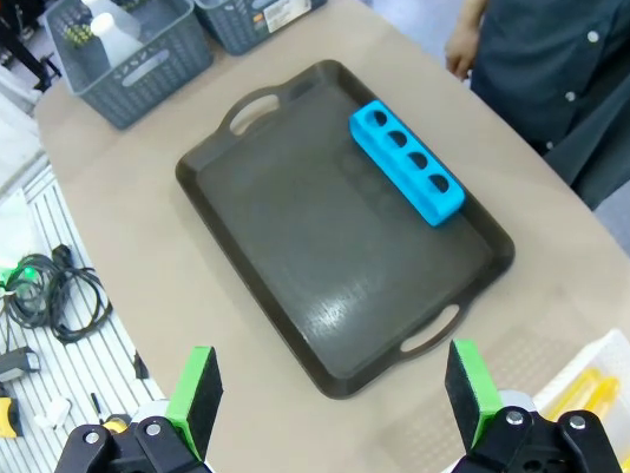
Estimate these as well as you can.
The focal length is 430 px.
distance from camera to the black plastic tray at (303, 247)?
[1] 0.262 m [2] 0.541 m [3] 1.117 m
2

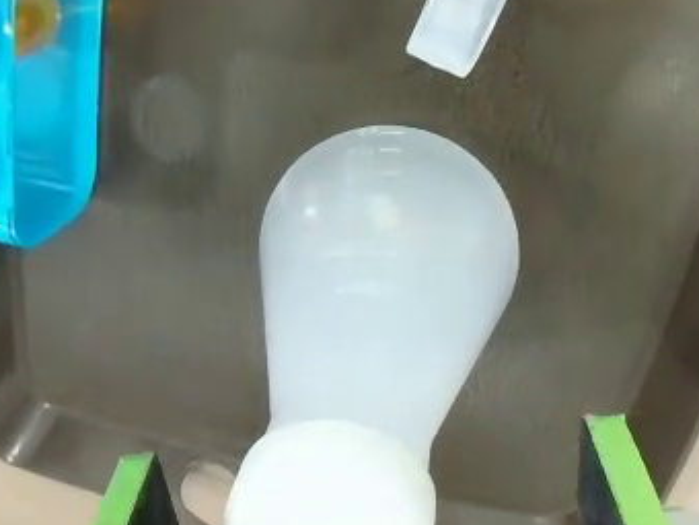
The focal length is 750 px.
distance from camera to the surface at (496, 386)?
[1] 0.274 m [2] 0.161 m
1

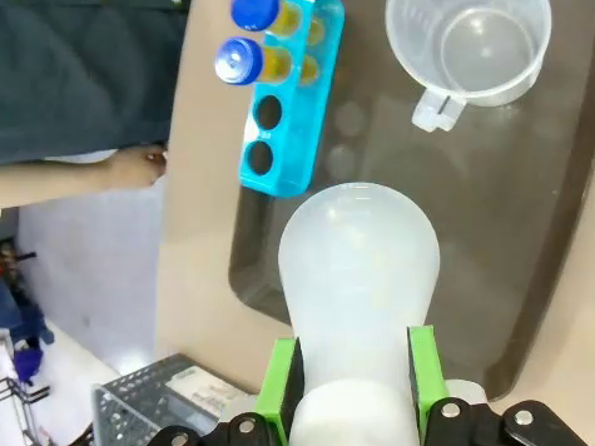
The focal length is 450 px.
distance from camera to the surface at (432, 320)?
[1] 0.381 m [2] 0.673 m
1

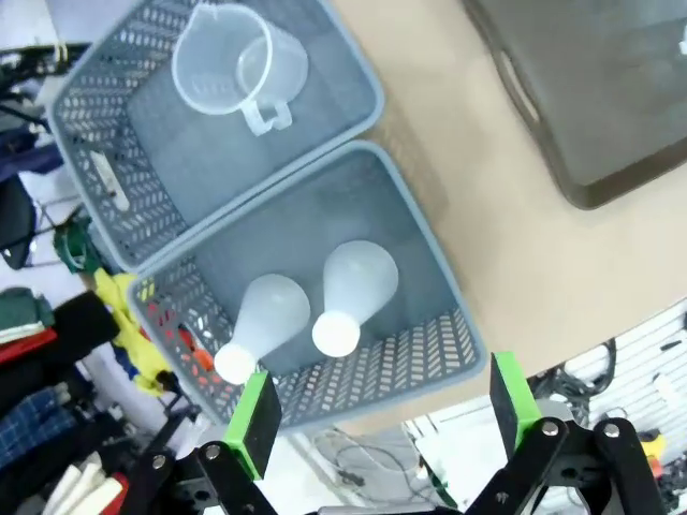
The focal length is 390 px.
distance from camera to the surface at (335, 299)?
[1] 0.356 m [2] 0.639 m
1

